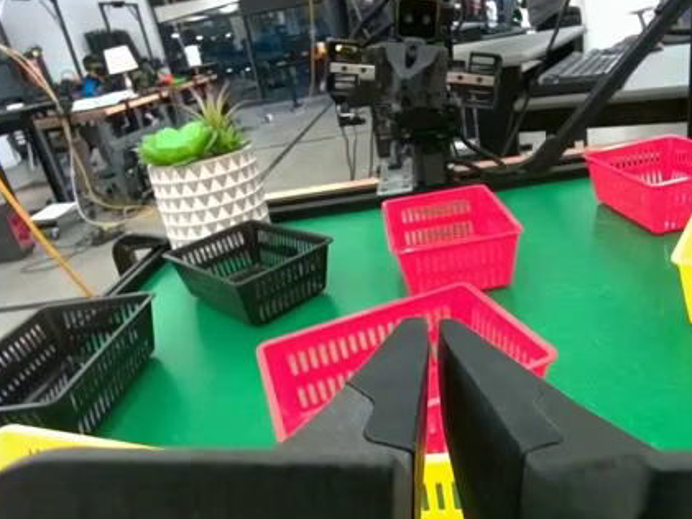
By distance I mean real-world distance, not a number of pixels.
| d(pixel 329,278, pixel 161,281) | 0.22 m |
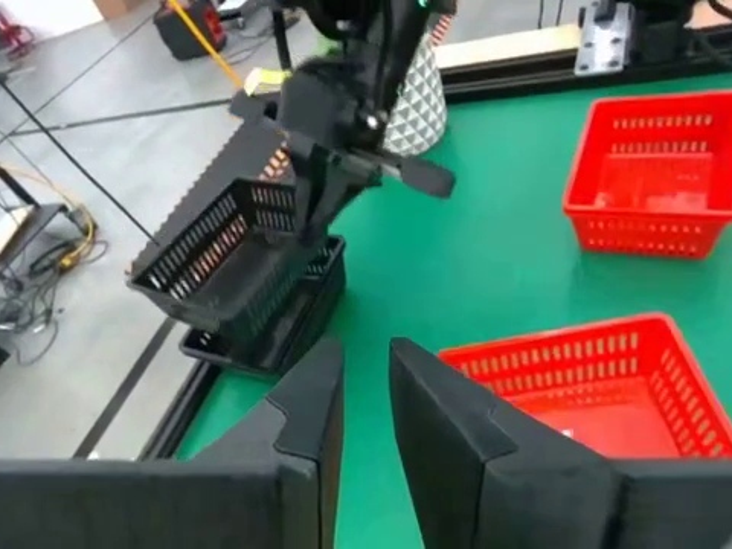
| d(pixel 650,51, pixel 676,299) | 0.34 m |
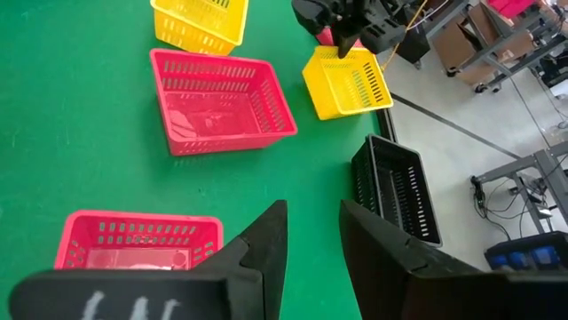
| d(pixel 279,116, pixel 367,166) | 0.15 m |
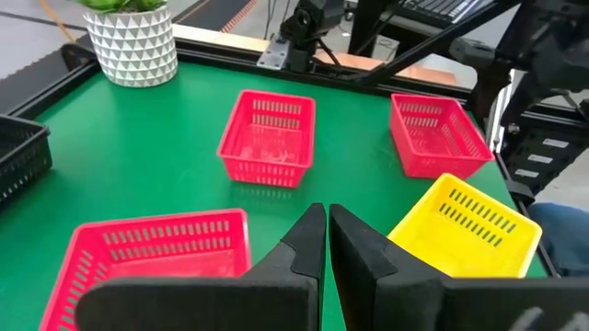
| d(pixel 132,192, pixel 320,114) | 0.32 m |
